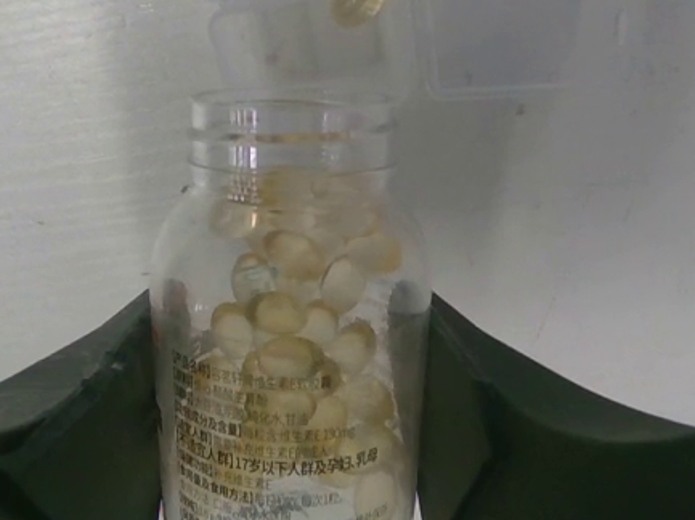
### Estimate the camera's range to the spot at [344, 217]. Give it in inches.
about 4.0 inches

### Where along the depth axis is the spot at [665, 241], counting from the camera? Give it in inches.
about 7.2 inches

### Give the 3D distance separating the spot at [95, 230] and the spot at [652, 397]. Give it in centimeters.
about 18.8 centimeters

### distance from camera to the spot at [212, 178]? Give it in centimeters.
about 10.3 centimeters

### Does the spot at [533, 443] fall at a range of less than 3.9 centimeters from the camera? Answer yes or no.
no

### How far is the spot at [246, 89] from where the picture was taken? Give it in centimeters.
about 15.0 centimeters

